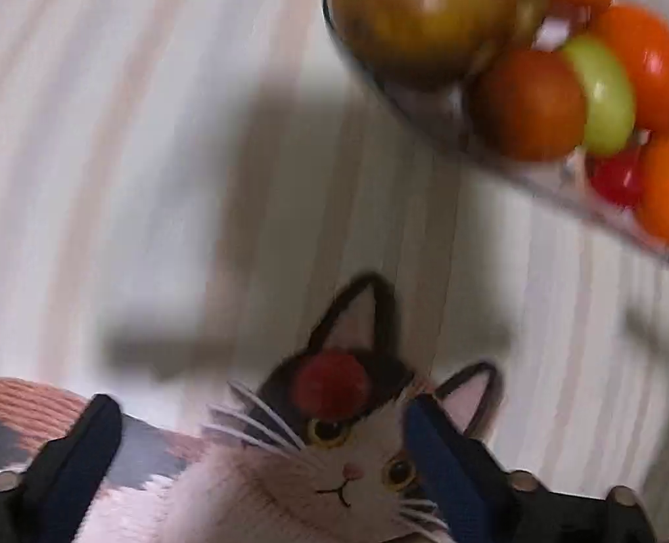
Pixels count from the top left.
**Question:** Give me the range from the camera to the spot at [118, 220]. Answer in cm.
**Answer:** 13.9 centimetres.

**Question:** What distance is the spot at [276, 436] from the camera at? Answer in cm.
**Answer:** 14.2 centimetres.

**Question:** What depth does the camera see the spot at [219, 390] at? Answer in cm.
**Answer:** 14.0 centimetres.

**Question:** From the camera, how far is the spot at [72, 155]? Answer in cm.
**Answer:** 13.7 centimetres.

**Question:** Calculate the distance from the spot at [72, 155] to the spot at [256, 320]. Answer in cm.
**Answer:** 10.5 centimetres.

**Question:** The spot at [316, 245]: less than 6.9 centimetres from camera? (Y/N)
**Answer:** N.

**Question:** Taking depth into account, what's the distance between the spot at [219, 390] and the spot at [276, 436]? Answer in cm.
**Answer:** 2.8 centimetres.

